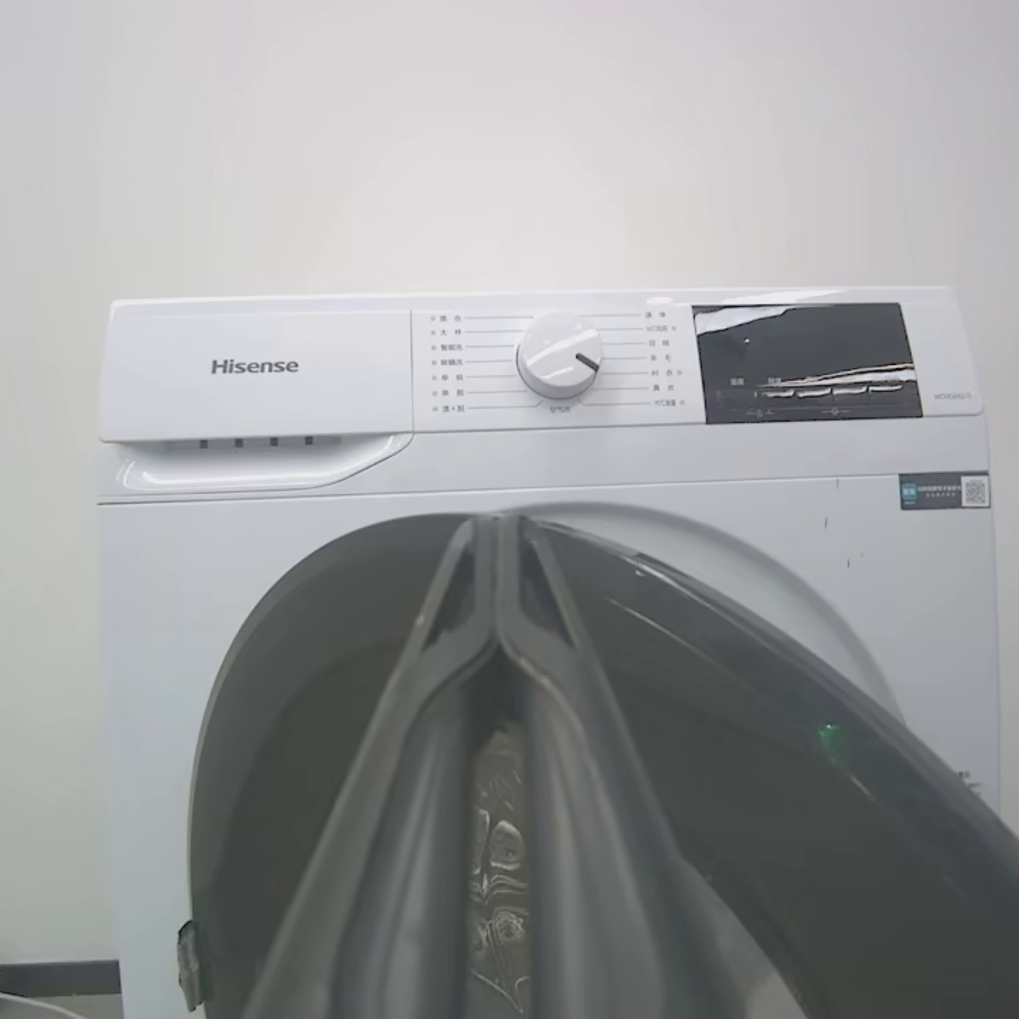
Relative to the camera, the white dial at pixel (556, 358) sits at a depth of 44.3 cm.
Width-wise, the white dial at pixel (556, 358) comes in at 5.4 cm.
